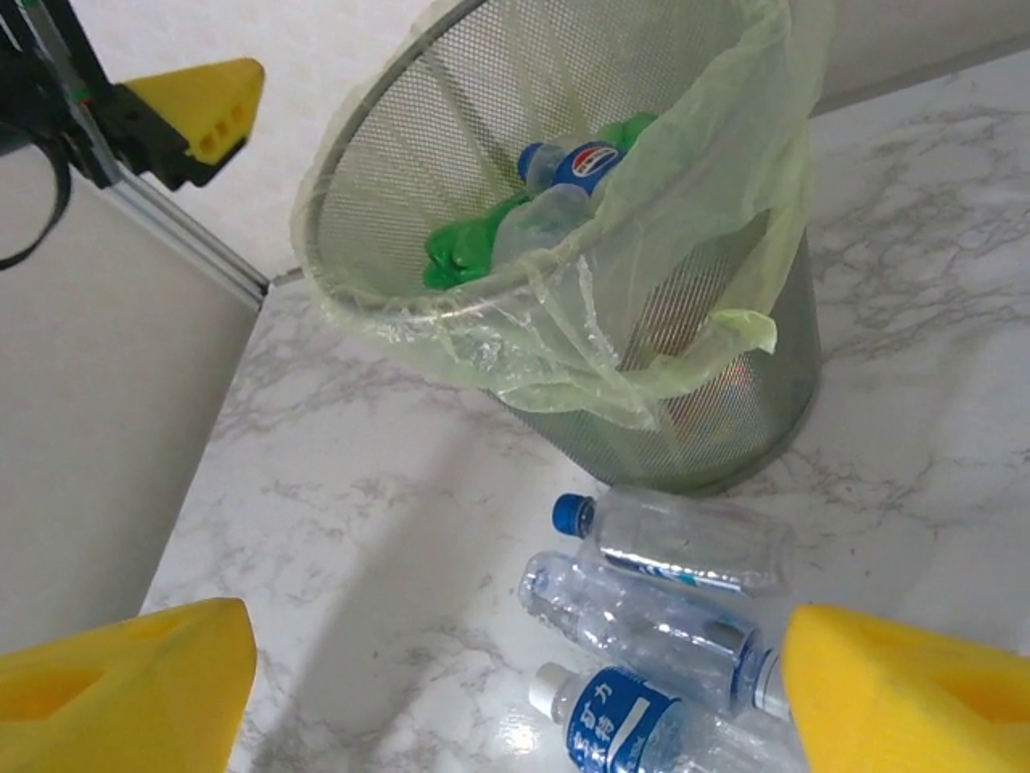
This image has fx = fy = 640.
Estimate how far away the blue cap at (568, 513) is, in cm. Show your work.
Actual size ≈ 3.0 cm
Edge pixels: (552, 510), (593, 519)
Size in the image = √((593 − 552)² + (519 − 510)²) = 42 px
Depth = focal length × actual size / size in the image = 640 × 3.0 / 42 = 45.7 cm
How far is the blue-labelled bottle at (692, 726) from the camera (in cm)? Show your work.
Actual size ≈ 13.9 cm
Edge pixels: (547, 716), (781, 733)
Size in the image = √((781 − 547)² + (733 − 716)²) = 235 px
Depth = focal length × actual size / size in the image = 640 × 13.9 / 235 = 37.9 cm
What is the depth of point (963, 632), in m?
0.35
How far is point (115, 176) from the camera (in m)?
0.27
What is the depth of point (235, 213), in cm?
87.3
